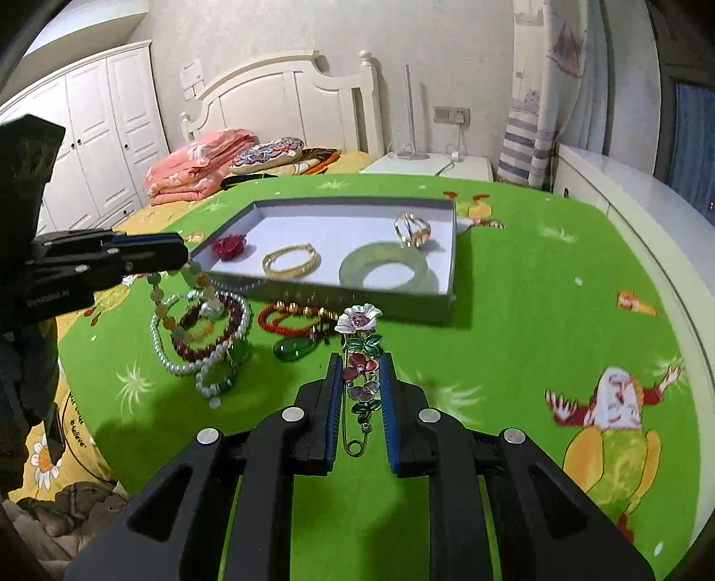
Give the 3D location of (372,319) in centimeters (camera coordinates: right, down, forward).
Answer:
(0.7, 1.2, 13.6)

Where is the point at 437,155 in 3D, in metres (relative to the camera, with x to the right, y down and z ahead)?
(0.372, -0.666, 1.157)

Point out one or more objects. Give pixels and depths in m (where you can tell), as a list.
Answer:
- green drop pendant (293, 349): 0.202 m
- flower brooch (360, 321): 0.137 m
- red cord bracelet (286, 319)
- dark red bead bracelet (201, 344)
- pearl necklace (179, 362)

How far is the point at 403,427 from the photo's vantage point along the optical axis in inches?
2.94

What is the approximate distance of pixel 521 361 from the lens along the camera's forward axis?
16.8cm

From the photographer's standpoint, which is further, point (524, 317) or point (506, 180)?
point (506, 180)

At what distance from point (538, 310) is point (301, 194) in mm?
424

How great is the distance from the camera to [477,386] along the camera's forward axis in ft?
0.530

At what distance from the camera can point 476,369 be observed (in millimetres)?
172

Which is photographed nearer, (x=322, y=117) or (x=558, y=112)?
(x=558, y=112)

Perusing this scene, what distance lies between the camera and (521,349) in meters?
0.176

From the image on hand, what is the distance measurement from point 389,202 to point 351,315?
0.230 m

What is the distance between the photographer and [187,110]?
1494 mm

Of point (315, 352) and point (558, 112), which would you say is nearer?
point (315, 352)

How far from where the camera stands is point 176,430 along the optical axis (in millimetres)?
155

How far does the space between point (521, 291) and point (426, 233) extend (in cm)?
11.3

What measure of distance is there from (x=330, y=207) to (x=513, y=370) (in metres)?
0.295

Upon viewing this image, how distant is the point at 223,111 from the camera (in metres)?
1.380
